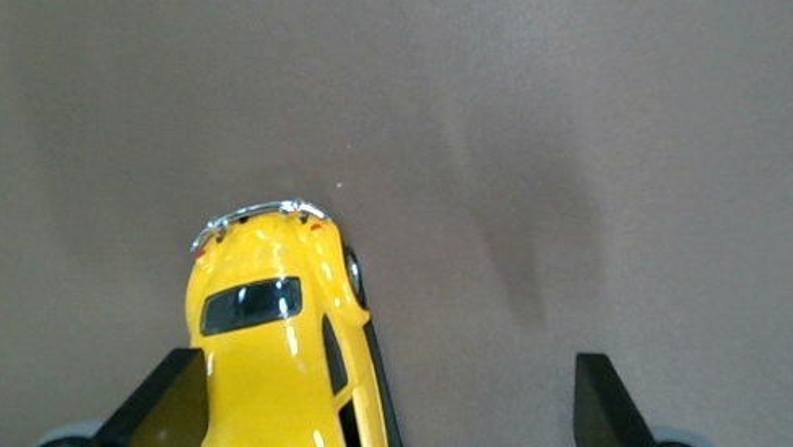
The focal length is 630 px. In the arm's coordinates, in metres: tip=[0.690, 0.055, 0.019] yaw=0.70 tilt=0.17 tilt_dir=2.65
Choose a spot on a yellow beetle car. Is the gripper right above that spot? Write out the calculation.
Yellow beetle car: pixel (301, 444)
Going straight down, the gripper lands at: (404, 346)
Offset right in the image ~ -0.020 m
Offset up in the image ~ -0.011 m
Image right, in the arm's axes = (cos(yaw), sin(yaw)) = (cos(0.70), sin(0.70)) = (0.765, 0.644)
Image up, in the arm's axes = (-sin(yaw), cos(yaw)) = (-0.644, 0.765)
Move = offset right * image right + offset up * image up = -0.020 * (0.765, 0.644) + (-0.011) * (-0.644, 0.765) = (-0.008, -0.021) m
Goal = tip + move = (0.690, 0.055) + (-0.008, -0.021) = (0.682, 0.034) m
Length of the move = sqrt((-0.008)**2 + (-0.021)**2) = 0.022 m
Lined up (within 0.02 m)? 0.022 >= 0.02, so no
